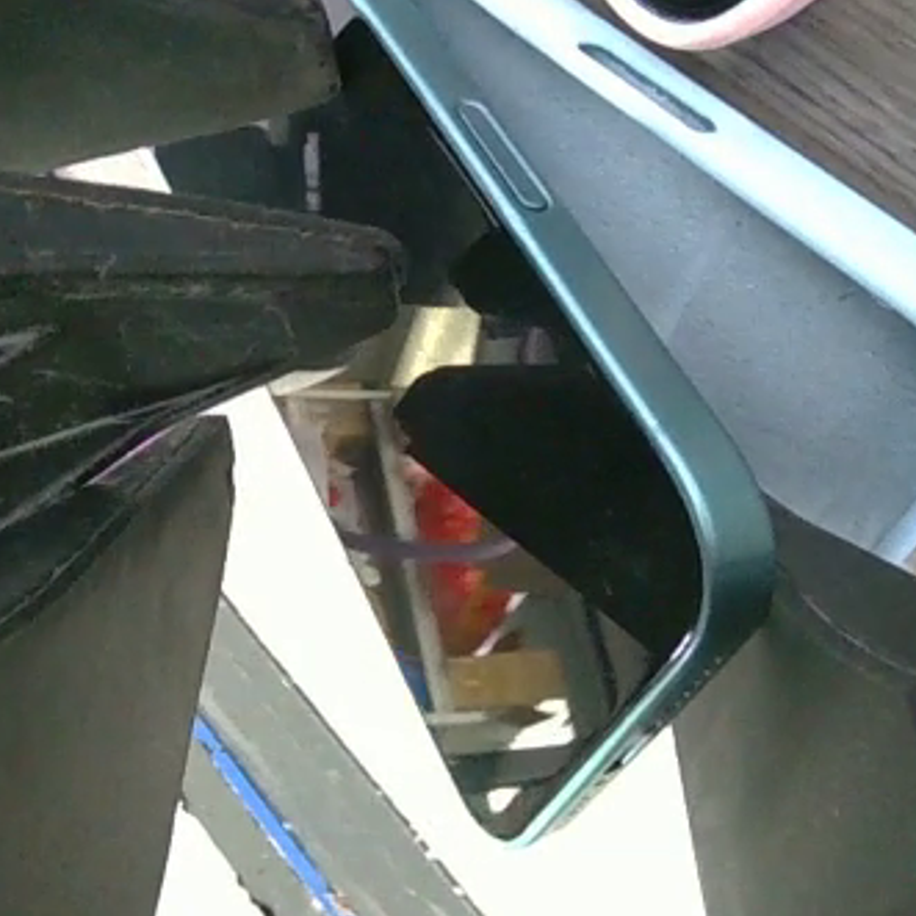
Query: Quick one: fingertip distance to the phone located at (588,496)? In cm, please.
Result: 4.4 centimetres
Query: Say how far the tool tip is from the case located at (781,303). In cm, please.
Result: 5.3 centimetres
